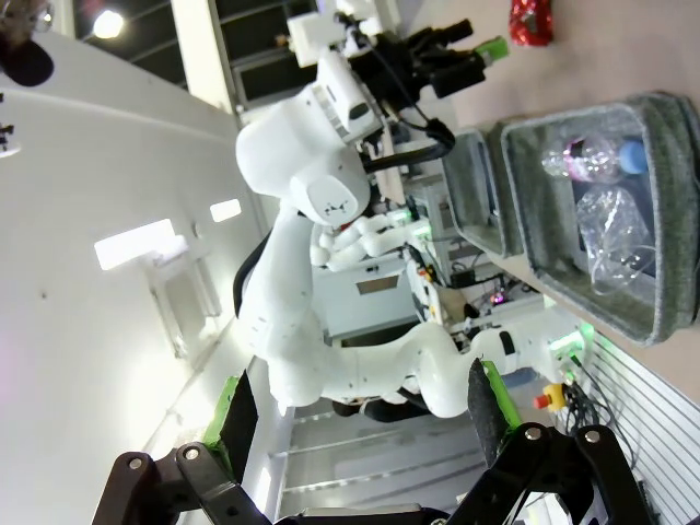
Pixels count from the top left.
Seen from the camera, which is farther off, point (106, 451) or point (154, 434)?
Point (154, 434)
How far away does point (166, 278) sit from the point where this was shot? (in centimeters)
278 cm
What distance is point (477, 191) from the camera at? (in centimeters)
86 cm
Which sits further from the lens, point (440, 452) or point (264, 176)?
Point (440, 452)
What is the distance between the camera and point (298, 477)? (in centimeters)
348 cm
